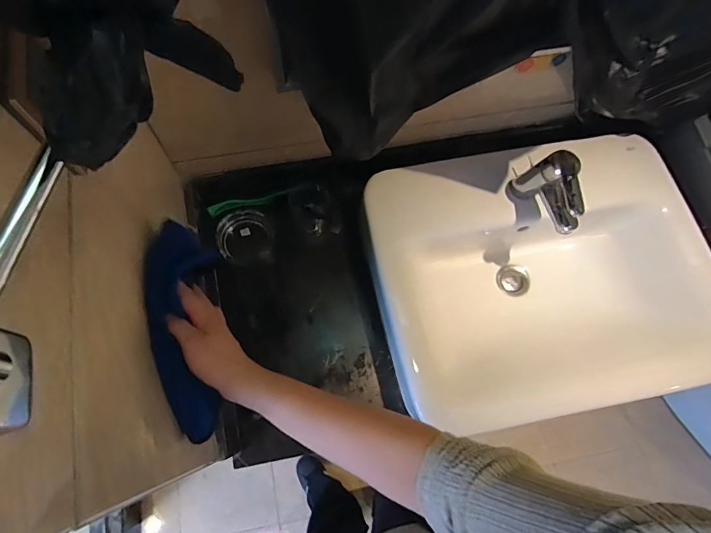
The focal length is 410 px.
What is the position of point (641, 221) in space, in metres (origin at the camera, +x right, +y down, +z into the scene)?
(0.490, -0.078, 0.752)

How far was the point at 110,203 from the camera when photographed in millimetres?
381

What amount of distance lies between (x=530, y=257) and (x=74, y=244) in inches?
29.04

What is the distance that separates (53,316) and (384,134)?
442 millimetres

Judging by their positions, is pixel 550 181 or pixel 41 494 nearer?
pixel 41 494

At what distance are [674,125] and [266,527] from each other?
4.521 ft

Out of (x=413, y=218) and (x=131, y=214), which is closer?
(x=131, y=214)

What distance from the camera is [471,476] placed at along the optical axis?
1.083 feet

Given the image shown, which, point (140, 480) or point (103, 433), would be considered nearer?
point (103, 433)

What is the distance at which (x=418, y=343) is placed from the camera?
2.180 ft

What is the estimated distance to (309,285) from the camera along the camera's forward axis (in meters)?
0.731

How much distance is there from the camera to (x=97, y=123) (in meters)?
0.175

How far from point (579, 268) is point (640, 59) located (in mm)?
397

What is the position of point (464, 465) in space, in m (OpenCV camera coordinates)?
(0.087, 0.161, 0.342)

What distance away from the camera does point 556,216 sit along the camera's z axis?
0.648 metres

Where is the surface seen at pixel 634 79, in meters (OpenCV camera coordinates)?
(0.307, -0.207, 0.483)

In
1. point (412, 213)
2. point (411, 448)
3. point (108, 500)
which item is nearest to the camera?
point (108, 500)

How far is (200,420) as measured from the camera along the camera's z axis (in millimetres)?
440

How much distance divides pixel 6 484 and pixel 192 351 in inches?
7.96

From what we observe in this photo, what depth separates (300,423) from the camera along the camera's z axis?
1.314ft

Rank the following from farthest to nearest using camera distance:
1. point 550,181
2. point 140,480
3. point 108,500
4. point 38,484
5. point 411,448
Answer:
point 550,181, point 411,448, point 140,480, point 108,500, point 38,484

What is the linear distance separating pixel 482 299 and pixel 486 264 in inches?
2.70

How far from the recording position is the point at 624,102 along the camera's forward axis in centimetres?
50.8
